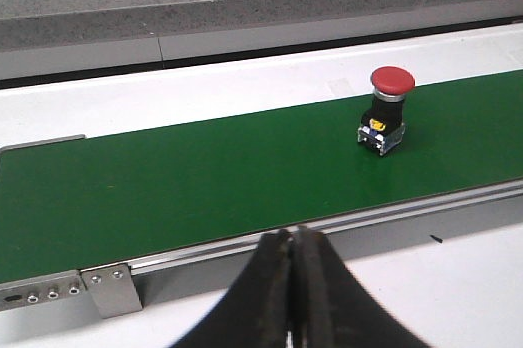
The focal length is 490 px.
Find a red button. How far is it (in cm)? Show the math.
Pixel: (394, 81)
Edges: (371, 81), (414, 81)
Size in the image = 414 − 371 = 43 px
True size ≈ 3.7 cm
Distance = focal length × true size ÷ size in the image = 490 × 3.7 ÷ 43 = 42.2 cm
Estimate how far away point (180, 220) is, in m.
0.402
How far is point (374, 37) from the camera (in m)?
0.729
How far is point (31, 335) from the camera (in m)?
0.402
